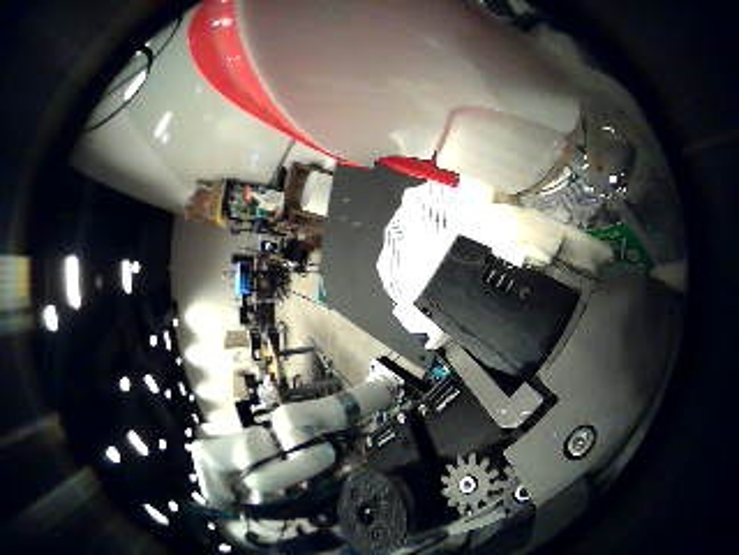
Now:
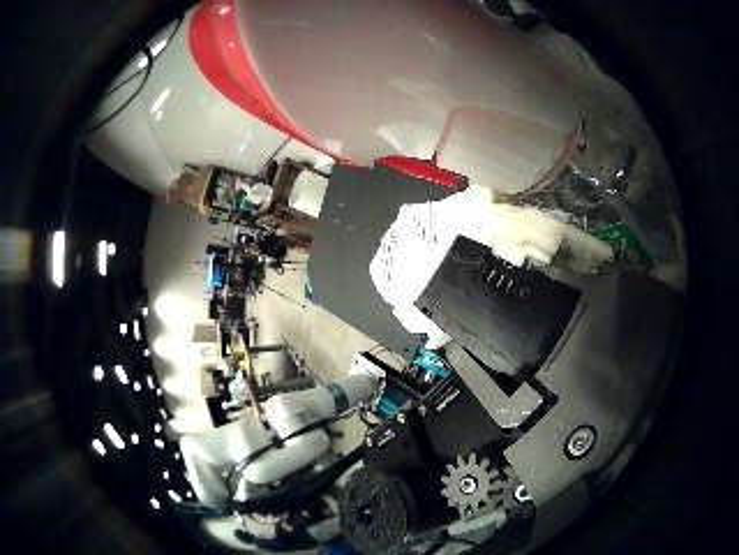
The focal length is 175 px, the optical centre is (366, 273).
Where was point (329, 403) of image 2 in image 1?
[338, 414]
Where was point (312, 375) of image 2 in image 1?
[340, 376]
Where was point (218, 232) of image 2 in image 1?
[240, 242]
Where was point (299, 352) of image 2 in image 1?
[326, 354]
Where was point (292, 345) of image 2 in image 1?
[320, 347]
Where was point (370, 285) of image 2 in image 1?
[376, 286]
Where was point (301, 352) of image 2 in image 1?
[328, 354]
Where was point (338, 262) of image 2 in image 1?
[346, 262]
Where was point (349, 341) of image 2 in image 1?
[374, 341]
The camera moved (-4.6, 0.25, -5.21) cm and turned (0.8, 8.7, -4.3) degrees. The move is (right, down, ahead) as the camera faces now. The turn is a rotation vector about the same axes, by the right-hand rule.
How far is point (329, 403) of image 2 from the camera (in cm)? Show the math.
Match in image 1: (338, 414)
Lens distortion: too large to triangulate
Depth by eye: about 37.4 cm
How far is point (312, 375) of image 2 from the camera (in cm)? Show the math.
Match in image 1: (340, 376)
Lens distortion: too large to triangulate
Depth by eye: about 189.5 cm
